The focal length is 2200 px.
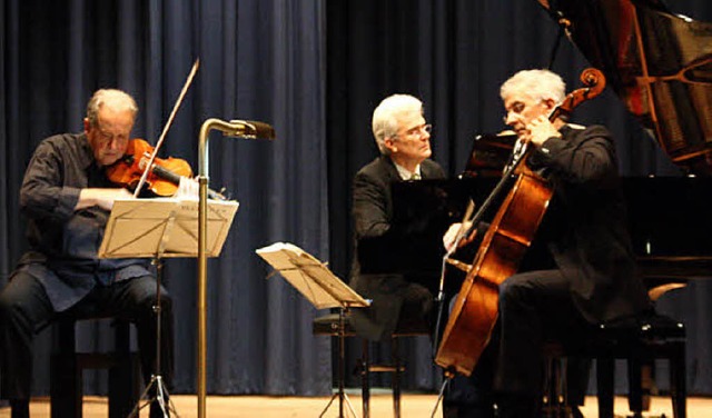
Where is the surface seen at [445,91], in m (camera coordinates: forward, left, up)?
(12.33, -0.50, 0.66)

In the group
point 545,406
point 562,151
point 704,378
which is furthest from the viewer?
point 704,378

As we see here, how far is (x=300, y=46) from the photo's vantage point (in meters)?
12.4

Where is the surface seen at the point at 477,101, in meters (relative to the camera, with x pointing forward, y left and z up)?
(12.38, -0.68, 0.60)

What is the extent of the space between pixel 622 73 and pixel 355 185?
1.43 meters

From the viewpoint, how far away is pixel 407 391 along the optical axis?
41.0 feet

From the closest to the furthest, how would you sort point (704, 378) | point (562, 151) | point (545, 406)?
point (562, 151)
point (545, 406)
point (704, 378)

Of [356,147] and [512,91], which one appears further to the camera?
[356,147]

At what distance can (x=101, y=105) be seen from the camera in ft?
30.0

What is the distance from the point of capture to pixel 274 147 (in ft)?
40.4

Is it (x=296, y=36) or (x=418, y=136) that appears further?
(x=296, y=36)

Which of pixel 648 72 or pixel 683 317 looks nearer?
pixel 648 72

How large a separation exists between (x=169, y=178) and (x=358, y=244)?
3.29 feet

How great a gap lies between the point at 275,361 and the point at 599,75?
17.6 feet

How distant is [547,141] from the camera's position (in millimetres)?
7211

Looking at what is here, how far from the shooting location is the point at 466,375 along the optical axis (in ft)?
24.2

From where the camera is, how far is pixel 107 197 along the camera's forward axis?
8.94 m

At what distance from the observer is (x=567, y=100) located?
7238mm

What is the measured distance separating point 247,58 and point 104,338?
178 centimetres

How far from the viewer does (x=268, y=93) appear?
1242cm

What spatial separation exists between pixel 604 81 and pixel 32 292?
273 centimetres

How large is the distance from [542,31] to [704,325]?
6.11ft

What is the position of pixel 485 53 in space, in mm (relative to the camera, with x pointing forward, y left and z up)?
(12352, -726, 870)
